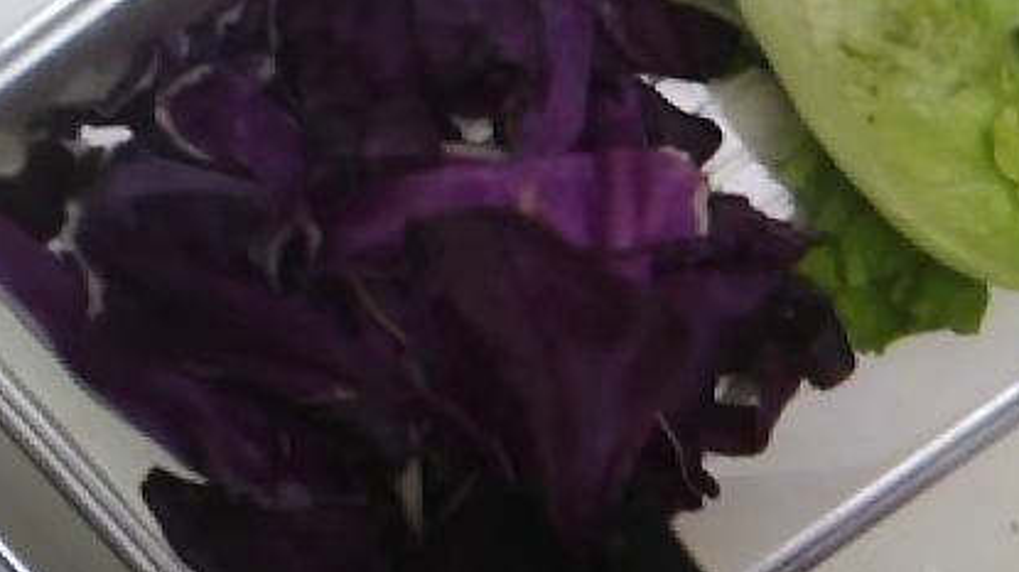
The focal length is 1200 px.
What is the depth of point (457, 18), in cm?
19.3
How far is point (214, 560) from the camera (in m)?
0.185
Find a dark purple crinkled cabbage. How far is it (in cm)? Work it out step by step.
Pixel: (401, 256)
Opposite edges: (158, 440), (736, 33)
Span in pixels = sqrt((736 - 158)**2 + (440 - 33)**2) = 707 px
Physical span ~ 11.7 cm
Depth = focal length * physical span / span in pixels = 1200 * 11.7 / 707 = 19.9 cm
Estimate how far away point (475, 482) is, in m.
0.213
